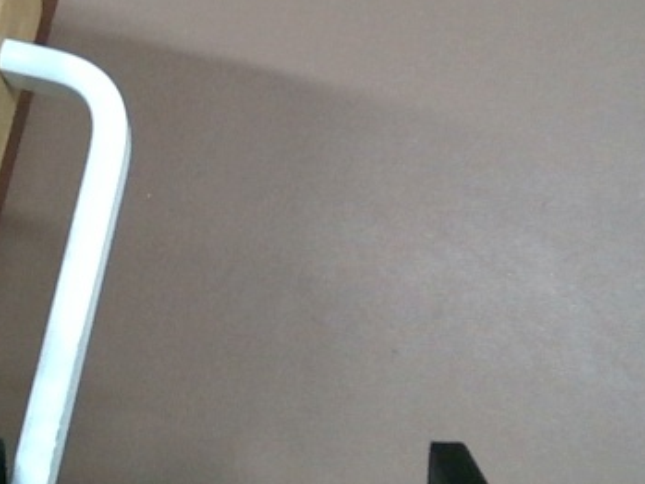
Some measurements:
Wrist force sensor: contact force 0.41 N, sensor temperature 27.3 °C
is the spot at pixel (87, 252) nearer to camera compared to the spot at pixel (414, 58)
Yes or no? Yes.
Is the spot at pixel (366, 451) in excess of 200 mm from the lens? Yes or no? Yes.
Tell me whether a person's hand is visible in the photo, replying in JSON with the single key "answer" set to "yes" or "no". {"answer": "no"}
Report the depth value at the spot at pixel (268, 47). Approximately 323 mm.
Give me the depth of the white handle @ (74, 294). Approximately 137 mm.
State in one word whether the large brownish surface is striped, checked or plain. Plain
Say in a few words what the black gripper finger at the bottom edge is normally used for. Gripping and holding objects
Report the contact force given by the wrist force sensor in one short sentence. The contact force is 0.41 N.
